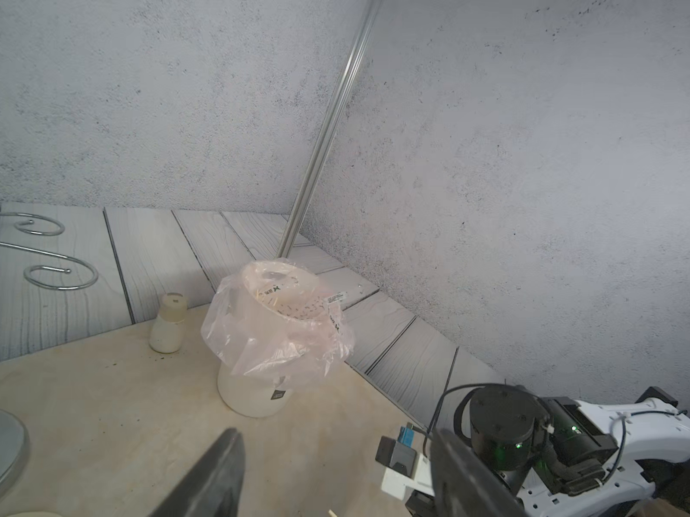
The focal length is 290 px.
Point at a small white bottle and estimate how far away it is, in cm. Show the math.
Pixel: (169, 328)
Edges: (160, 353), (180, 293)
Span in the image = √((180 − 160)² + (353 − 293)²) = 63 px
Real span ≈ 12.3 cm
Depth = focal length × real span ÷ span in the image = 290 × 12.3 ÷ 63 = 56.6 cm
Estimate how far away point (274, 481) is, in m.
0.487
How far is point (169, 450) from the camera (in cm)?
45.9
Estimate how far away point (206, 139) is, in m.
0.578
